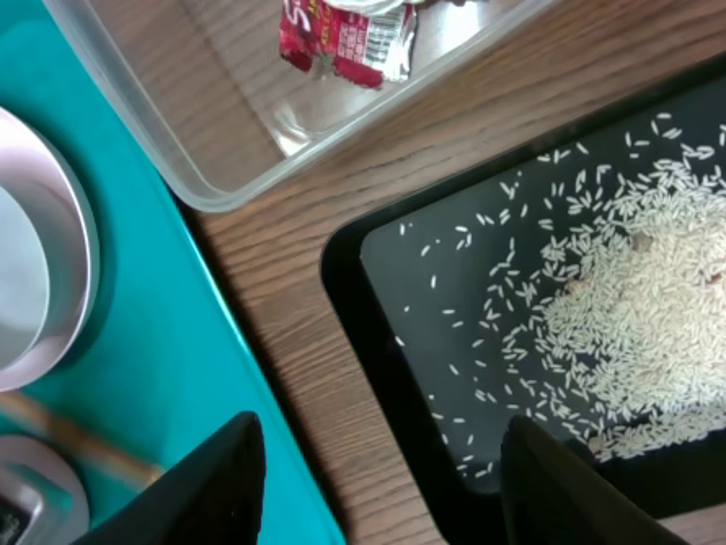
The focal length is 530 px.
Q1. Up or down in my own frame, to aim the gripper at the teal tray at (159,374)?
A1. Down.

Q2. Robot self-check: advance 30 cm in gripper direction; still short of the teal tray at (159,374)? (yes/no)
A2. No.

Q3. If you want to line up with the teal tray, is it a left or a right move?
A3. Left.

